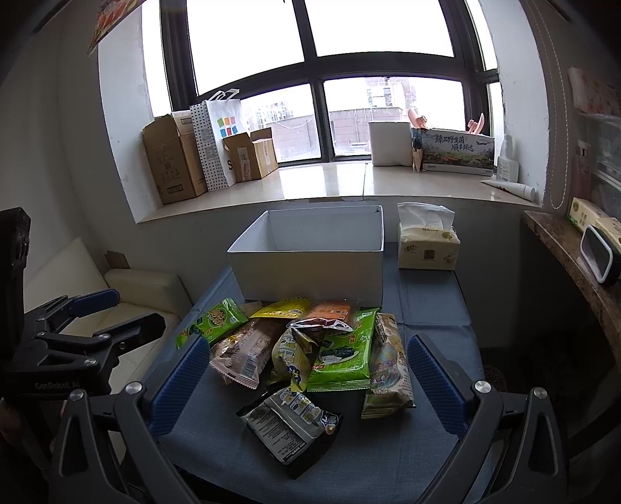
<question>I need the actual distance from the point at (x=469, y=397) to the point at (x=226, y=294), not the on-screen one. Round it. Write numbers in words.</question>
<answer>Twenty-one inches.</answer>
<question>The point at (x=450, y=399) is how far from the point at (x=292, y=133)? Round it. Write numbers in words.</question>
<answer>Forty-eight inches.</answer>
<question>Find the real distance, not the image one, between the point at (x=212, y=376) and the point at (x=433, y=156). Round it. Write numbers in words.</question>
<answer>Thirty-six inches.</answer>
